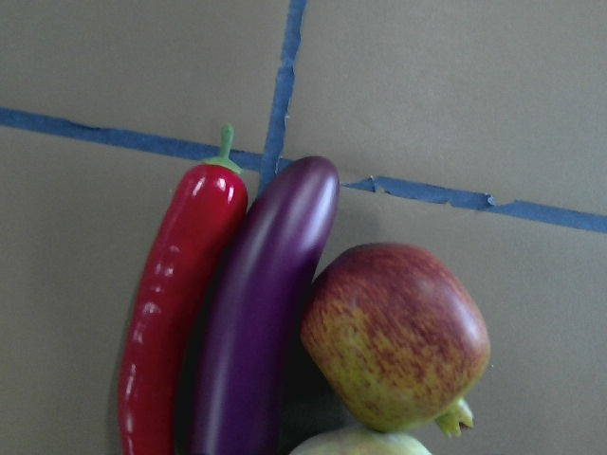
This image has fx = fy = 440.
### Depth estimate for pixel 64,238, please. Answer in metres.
Roughly 0.221 metres.

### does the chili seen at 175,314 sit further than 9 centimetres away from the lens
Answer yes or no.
Yes.

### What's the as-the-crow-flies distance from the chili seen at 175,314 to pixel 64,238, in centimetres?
Roughly 7.6 centimetres.

